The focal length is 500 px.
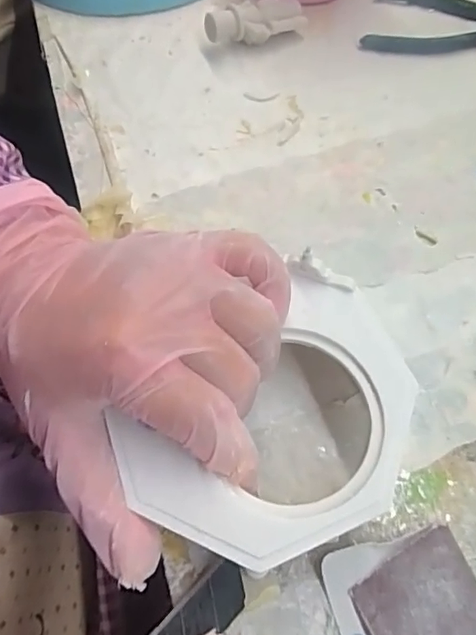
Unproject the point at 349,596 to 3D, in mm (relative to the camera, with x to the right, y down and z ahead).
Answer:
(42, 102, 199)

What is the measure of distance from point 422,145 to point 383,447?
20.8 centimetres

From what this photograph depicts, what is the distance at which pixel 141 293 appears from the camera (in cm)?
17.7

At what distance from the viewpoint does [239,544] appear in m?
0.17

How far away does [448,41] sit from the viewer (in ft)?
1.17

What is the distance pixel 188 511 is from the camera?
180mm

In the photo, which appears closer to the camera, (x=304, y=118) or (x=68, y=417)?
(x=68, y=417)

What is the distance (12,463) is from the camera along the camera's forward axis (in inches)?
11.91

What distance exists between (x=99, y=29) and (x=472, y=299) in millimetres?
328

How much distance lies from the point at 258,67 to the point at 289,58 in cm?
2.6

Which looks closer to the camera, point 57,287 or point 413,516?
point 57,287

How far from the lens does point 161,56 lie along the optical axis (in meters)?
0.35

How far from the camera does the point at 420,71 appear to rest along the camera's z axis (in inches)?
13.62

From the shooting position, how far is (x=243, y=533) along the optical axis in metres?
0.18

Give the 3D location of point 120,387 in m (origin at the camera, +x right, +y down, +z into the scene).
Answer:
(-0.038, 0.022, 0.169)

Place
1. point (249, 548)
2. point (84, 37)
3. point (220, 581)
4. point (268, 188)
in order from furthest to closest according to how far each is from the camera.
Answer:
point (84, 37), point (268, 188), point (220, 581), point (249, 548)

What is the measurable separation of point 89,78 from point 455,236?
261mm

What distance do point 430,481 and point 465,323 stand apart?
0.08 metres

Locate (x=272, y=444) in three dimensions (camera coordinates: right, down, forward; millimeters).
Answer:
(15, 54, 225)

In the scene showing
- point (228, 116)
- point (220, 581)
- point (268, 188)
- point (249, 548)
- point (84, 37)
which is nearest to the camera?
point (249, 548)

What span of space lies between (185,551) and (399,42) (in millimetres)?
359

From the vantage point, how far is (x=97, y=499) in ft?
0.59

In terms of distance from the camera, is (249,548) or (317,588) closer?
(249,548)
